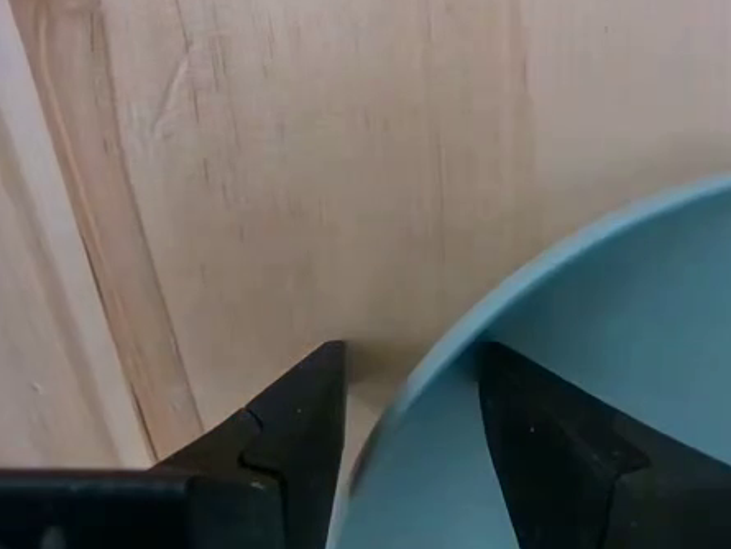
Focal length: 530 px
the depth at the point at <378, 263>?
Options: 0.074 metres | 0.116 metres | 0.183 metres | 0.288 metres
0.116 metres
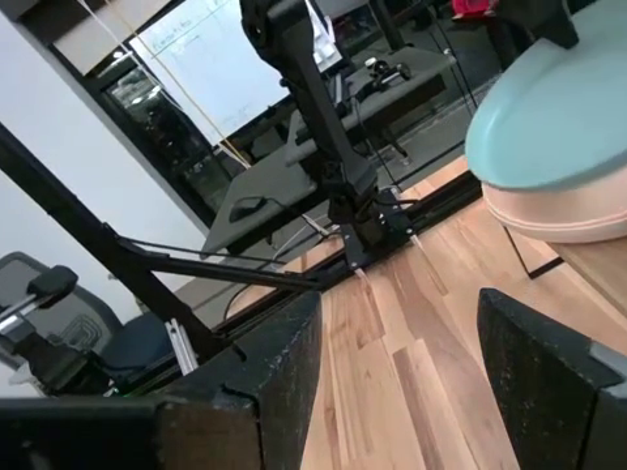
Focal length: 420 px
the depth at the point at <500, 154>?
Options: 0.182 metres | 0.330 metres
0.330 metres
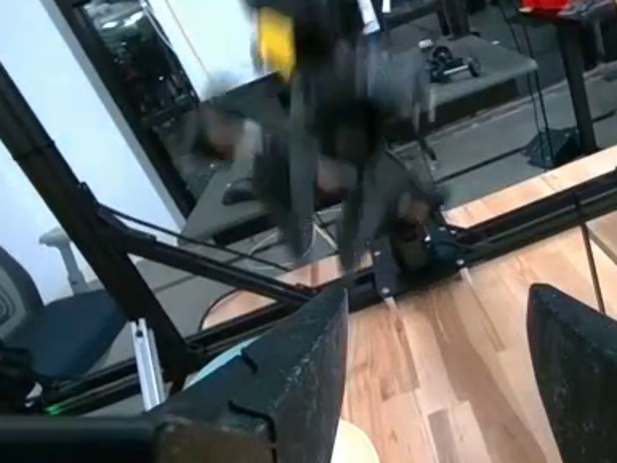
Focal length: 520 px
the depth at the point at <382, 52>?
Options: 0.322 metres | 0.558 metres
0.322 metres
